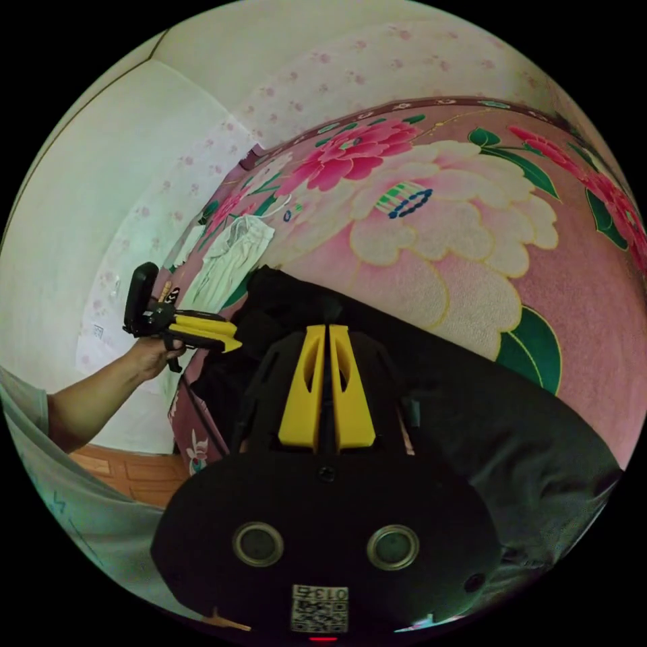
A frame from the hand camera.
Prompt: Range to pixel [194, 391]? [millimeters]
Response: 359

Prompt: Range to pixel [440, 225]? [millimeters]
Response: 249

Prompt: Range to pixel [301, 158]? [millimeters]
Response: 767

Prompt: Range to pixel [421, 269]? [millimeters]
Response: 243

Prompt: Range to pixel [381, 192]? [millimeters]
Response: 346

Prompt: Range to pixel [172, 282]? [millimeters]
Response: 1210

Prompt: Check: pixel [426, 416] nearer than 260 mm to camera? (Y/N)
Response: Y

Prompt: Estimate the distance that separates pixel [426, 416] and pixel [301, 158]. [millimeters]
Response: 1192

